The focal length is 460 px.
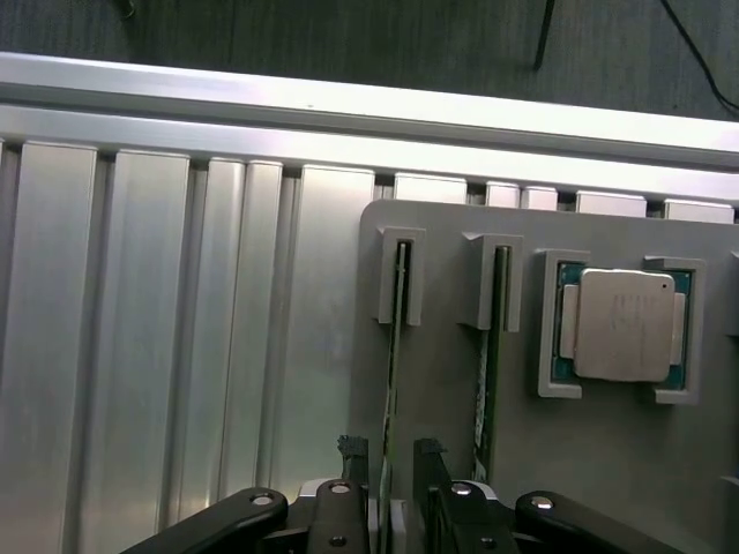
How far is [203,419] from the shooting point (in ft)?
0.63

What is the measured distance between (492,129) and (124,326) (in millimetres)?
179

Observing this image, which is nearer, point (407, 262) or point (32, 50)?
point (407, 262)

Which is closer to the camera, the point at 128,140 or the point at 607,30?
the point at 128,140

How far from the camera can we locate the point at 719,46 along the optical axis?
108.3 cm

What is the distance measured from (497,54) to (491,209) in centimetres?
102.6

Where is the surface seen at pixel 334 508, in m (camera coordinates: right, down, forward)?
(-0.007, 0.049, 0.099)

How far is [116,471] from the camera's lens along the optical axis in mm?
190

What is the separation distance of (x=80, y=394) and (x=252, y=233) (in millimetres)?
99

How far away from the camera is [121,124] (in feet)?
0.63

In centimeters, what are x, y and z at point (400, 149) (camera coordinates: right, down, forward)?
(1.4, -5.7, 19.6)

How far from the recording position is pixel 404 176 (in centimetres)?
19.6

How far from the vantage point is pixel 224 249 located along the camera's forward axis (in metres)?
0.19

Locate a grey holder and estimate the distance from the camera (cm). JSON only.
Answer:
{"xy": [439, 230], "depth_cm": 18.9}

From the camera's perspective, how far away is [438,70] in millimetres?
1044

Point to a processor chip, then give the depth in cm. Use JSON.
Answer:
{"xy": [624, 322], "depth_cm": 17.5}

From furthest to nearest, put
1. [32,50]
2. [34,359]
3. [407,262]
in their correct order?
[32,50]
[34,359]
[407,262]

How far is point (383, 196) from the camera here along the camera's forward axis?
0.20m

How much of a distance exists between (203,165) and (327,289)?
7.6cm
